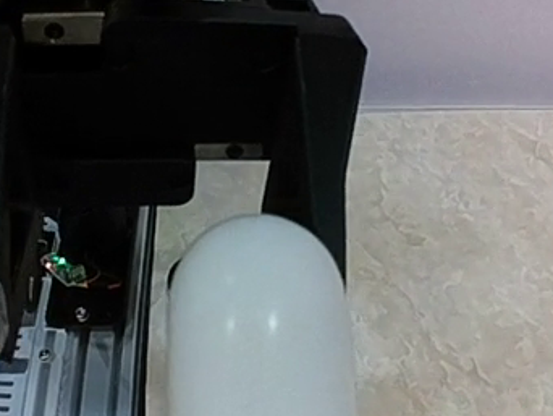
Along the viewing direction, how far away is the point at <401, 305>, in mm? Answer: approx. 452 mm
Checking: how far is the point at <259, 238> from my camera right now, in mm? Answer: approx. 67 mm
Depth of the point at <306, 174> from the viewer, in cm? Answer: approx. 12.4 cm
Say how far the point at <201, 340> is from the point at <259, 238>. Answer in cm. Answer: approx. 1.4 cm
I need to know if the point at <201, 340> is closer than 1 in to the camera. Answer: no
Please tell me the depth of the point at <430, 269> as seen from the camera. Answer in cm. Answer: approx. 47.3 cm
